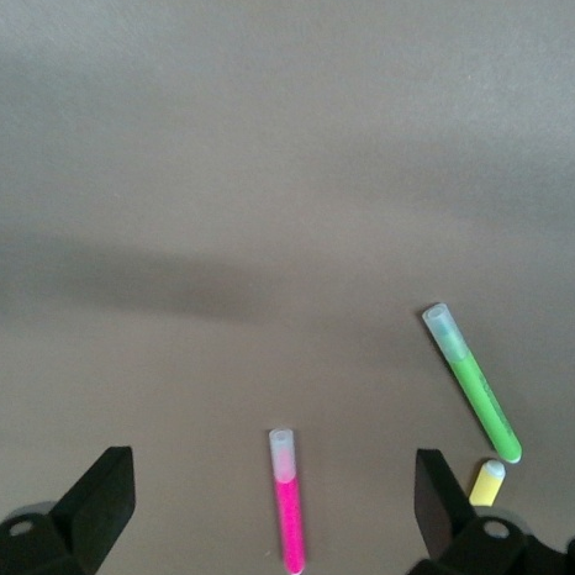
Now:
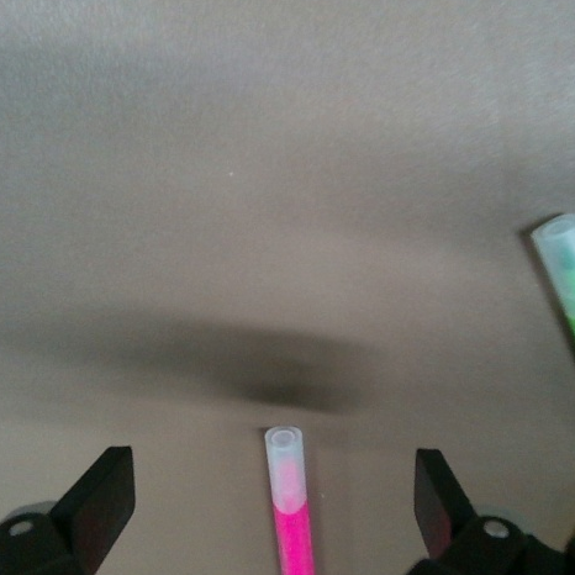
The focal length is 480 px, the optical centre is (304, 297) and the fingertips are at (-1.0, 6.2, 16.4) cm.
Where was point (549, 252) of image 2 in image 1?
[432, 326]
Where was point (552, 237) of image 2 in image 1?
[433, 318]
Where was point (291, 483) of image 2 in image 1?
[286, 463]
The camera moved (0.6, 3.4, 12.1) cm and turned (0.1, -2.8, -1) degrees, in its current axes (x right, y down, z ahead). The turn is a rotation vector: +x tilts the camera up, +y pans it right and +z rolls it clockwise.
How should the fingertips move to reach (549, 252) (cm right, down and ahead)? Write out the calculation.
In image 1: (432, 326)
Lens distortion: small
Without the rotation = (432, 326) rotated by (-0.1, 2.8, 1) degrees = (457, 330)
Disparity in x = 457 - 549 = -92 px
Pixels from centre = 457 - 304 = 153 px
Depth = (focal length · move right - pixels from centre · move ahead) / disparity = (480 · 0.6 - 153 · 12.1) / (-92) = (288 - 1851.3) / (-92) = -1563.3 / (-92) = 17.0 cm
Right of the camera = (x - centre x) · depth / focal length = (549 - 304) · 17.0 / 480 = 8.7 cm
Down from the camera = (y - centre y) · depth / focal length = (252 - 297) · 17.0 / 480 = -1.6 cm
From the fingertips = (right, down, depth) - fingertips = (8.7, -1.6, 17.0) - (-1.0, 6.2, 16.4) = (9.7, -7.8, 0.6) cm
Between the fingers? no
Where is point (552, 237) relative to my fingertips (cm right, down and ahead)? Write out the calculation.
In image 1: (433, 318)
Lens distortion: small
Without the rotation = (433, 318) rotated by (-0.1, 2.8, 1) degrees = (458, 322)
Disparity in x = 458 - 552 = -94 px
Pixels from centre = 458 - 304 = 154 px
Depth = (focal length · move right - pixels from centre · move ahead) / disparity = (480 · 0.6 - 154 · 12.1) / (-94) = (288 - 1863.4) / (-94) = -1575.4 / (-94) = 16.8 cm
Right of the camera = (x - centre x) · depth / focal length = (552 - 304) · 16.8 / 480 = 8.7 cm
Down from the camera = (y - centre y) · depth / focal length = (237 - 297) · 16.8 / 480 = -2.1 cm
From the fingertips = (right, down, depth) - fingertips = (8.7, -2.1, 16.8) - (-1.0, 6.2, 16.4) = (9.7, -8.3, 0.4) cm
Between the fingers? no
